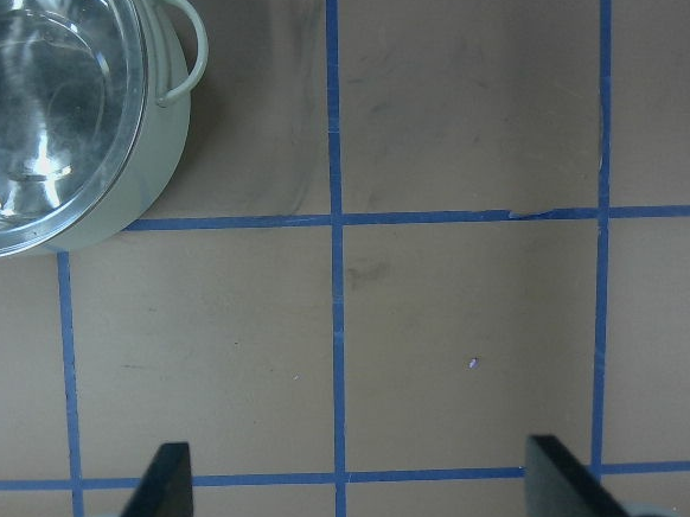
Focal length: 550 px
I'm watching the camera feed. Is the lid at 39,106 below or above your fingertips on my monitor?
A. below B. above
B
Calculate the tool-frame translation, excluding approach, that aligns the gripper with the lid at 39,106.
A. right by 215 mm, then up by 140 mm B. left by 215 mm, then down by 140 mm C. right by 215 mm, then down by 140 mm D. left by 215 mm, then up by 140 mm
D
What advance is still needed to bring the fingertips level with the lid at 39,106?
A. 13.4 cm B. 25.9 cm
B
